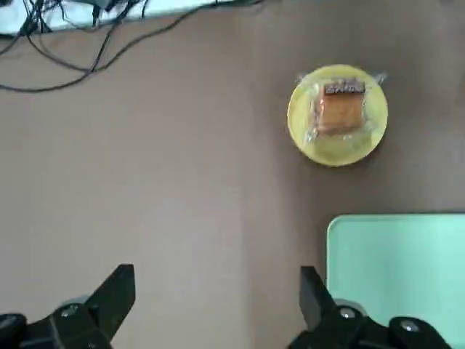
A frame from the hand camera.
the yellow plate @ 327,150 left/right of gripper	Right.
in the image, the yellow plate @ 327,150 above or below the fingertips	Above.
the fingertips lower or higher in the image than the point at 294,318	Higher.
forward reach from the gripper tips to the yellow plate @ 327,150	39.8 centimetres.
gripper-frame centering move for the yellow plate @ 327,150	Right: 18.1 centimetres, then up: 5.4 centimetres.
